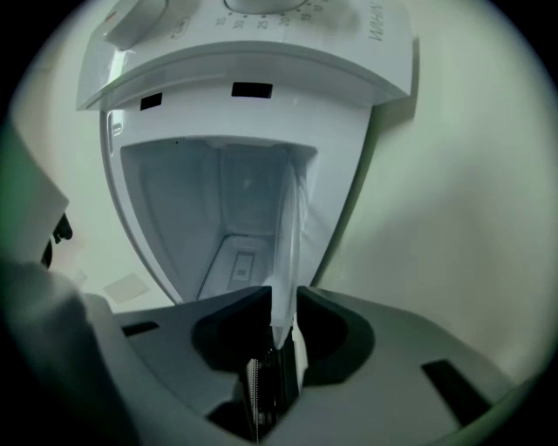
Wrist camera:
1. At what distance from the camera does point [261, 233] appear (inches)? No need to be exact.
About 17in.
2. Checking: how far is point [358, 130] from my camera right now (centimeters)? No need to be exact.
About 7cm.
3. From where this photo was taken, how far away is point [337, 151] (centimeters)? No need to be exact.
About 8cm.
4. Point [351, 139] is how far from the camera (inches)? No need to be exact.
About 3in.
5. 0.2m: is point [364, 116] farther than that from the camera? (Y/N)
N.
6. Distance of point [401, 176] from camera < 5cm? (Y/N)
N.
